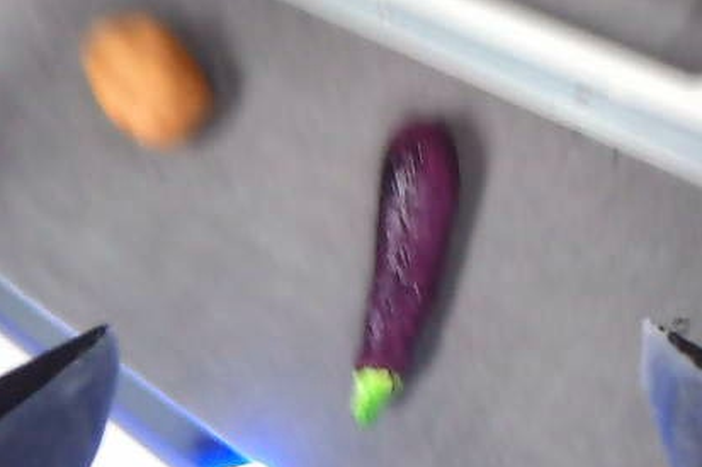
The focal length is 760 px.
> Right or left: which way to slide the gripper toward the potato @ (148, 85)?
Left
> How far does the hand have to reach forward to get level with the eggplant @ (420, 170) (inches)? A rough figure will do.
11 inches
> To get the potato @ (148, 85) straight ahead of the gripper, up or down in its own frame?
Down
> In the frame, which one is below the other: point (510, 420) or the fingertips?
Point (510, 420)
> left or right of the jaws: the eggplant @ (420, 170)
Right
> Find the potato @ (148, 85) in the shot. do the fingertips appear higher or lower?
Lower
